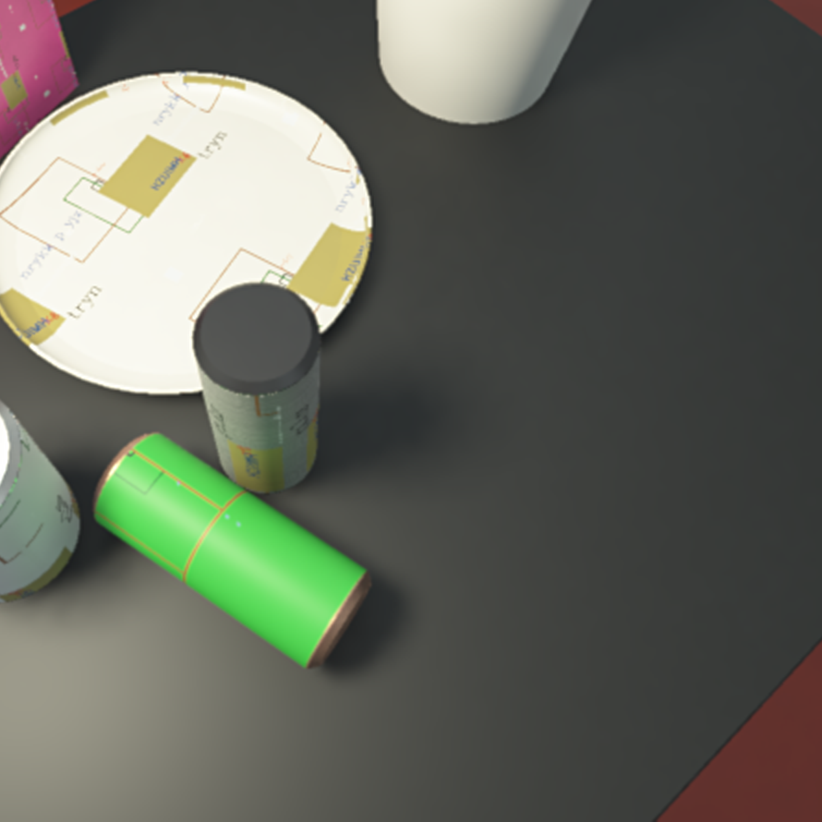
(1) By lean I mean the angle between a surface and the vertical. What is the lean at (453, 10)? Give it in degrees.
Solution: 5
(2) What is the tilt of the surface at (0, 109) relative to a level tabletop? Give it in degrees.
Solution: 90
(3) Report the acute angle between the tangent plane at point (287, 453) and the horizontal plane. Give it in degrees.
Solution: 90
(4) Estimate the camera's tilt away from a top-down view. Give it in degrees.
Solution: 25
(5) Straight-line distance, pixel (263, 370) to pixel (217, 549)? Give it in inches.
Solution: 3.9
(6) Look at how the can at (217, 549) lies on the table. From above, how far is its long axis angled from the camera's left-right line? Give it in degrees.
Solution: 31
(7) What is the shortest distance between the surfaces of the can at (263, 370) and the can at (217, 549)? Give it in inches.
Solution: 0.2
